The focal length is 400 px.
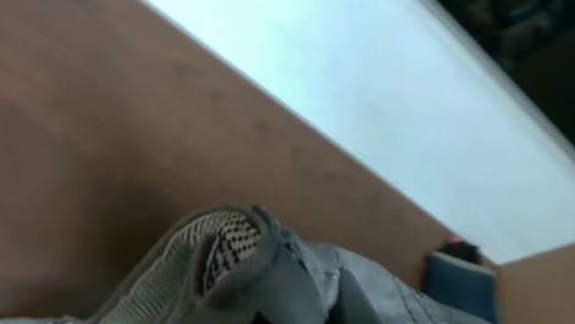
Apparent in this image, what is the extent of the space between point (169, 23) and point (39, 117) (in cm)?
33.5

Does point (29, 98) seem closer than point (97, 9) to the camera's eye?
Yes

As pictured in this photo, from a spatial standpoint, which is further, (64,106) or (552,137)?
(552,137)

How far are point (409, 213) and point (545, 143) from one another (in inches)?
14.07

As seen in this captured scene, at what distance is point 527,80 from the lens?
714 mm

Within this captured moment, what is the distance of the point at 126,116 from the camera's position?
2.169 ft

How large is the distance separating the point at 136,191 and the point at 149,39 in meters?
0.313

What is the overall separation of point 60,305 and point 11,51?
37.1cm

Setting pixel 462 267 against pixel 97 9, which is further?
pixel 462 267

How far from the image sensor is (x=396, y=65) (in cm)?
76.1

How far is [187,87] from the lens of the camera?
2.505ft

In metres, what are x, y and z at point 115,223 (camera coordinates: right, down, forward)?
(-0.241, 0.085, 0.576)

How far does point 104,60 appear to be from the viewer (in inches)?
26.90

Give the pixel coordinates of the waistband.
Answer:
(227, 261)

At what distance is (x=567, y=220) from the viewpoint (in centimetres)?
96.4

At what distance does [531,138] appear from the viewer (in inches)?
31.84

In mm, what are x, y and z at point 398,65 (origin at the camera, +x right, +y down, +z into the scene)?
(219, -189, 760)

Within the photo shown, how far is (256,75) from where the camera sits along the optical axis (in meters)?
0.859
